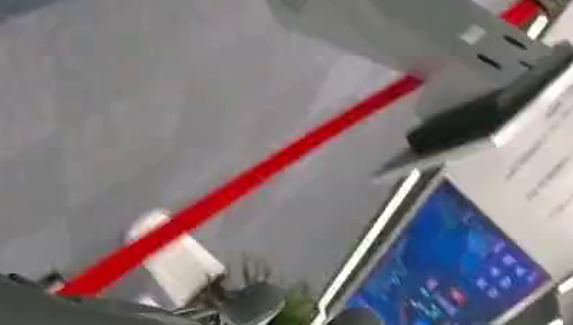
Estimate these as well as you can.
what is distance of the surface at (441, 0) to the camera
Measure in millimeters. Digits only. 1190
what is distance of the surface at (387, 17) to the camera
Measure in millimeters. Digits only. 1145
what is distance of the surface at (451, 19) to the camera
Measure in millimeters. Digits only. 1170
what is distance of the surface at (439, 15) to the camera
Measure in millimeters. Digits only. 1168
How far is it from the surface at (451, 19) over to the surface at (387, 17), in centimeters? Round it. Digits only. 13
